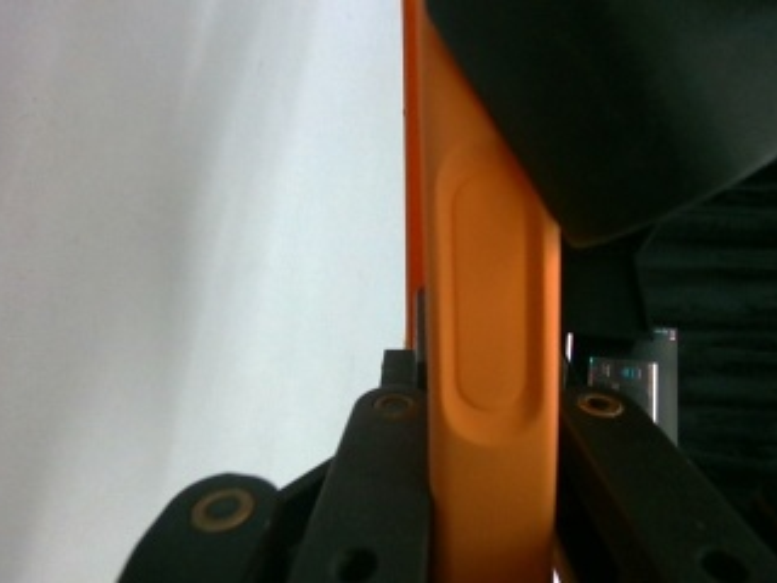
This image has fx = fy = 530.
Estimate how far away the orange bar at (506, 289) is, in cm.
5.5
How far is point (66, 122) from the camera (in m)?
0.126
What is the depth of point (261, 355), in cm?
22.6
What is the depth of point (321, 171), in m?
0.273
